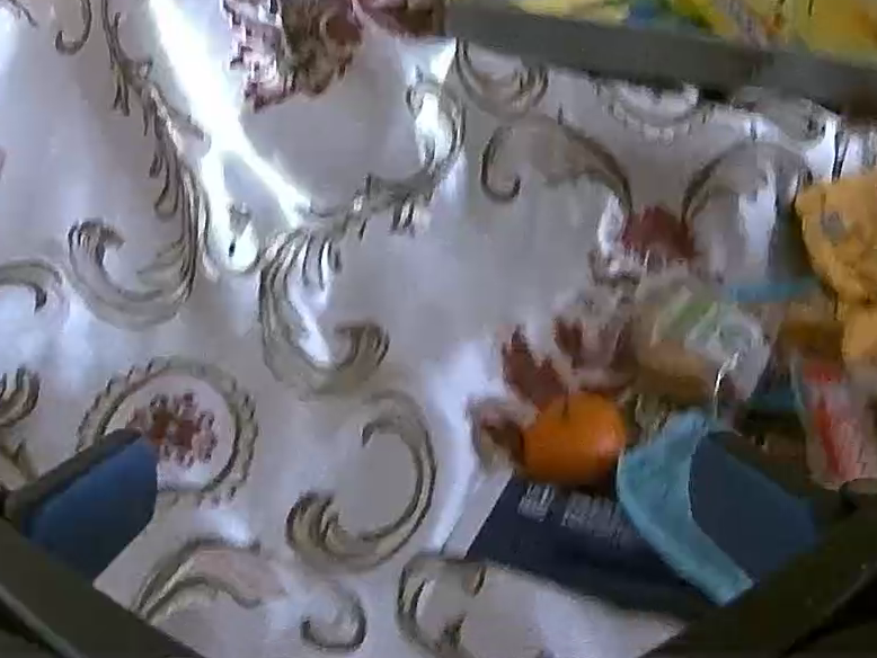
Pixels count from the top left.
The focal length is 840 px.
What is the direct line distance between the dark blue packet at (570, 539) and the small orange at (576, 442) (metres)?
0.037 metres
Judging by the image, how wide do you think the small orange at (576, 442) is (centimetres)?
3.8 centimetres
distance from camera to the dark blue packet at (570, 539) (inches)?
10.7 inches
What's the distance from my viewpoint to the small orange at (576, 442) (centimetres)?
29.4 centimetres
